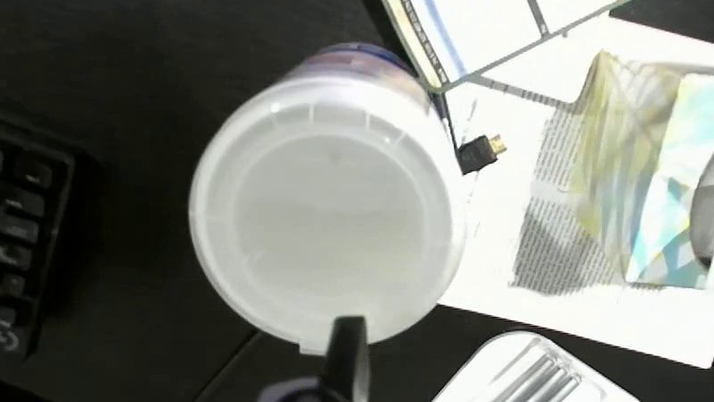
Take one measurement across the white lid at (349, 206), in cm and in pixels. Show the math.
Real size ~ 10.1 cm
Edge pixels: (192, 238), (457, 185)
Size in the image = sqrt((457 - 192)**2 + (238 - 185)**2) = 270 px
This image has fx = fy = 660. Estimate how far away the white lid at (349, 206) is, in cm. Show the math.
Distance = focal length * real size / size in the image = 660 * 10.1 / 270 = 24.7 cm
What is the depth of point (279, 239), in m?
0.250
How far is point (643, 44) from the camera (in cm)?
43.1
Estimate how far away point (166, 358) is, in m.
0.500
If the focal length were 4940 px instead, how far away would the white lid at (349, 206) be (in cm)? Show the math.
Distance = focal length * real size / size in the image = 4940 * 10.1 / 270 = 184.8 cm
